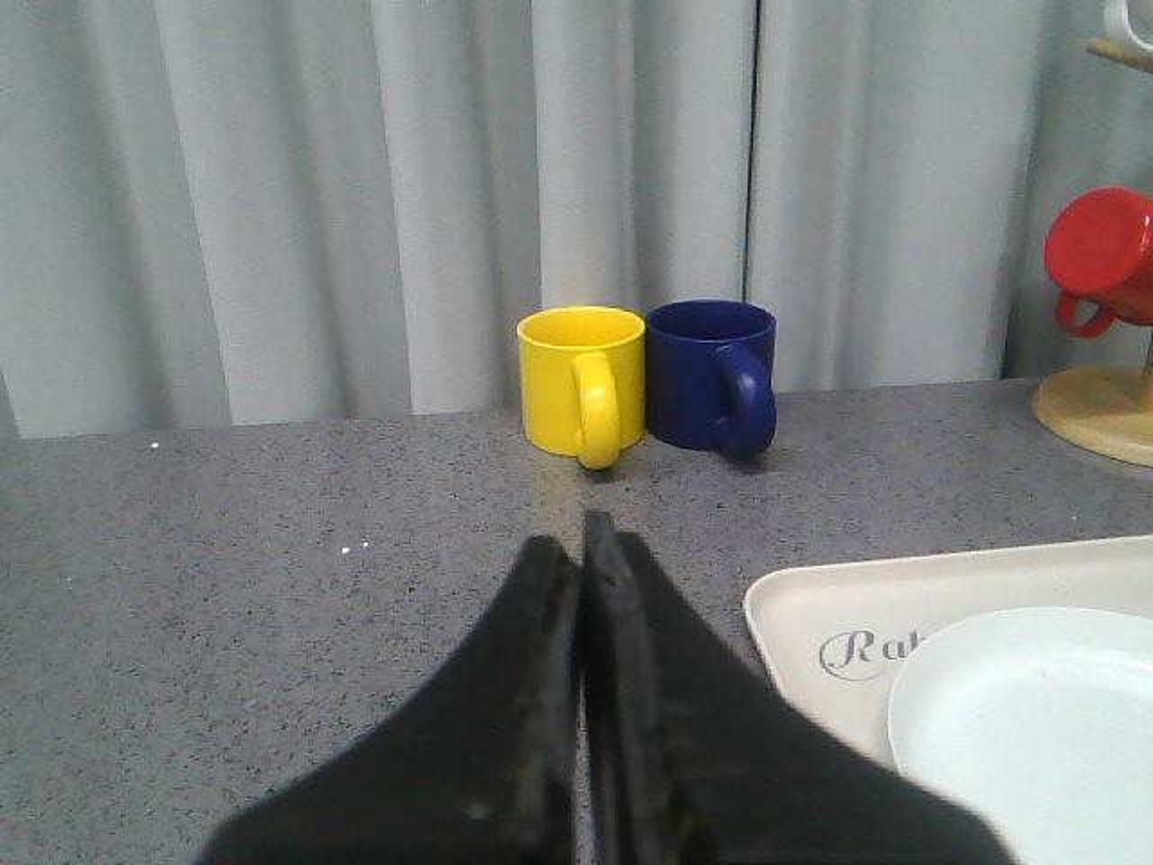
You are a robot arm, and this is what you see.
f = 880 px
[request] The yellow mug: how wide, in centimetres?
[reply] 8.3
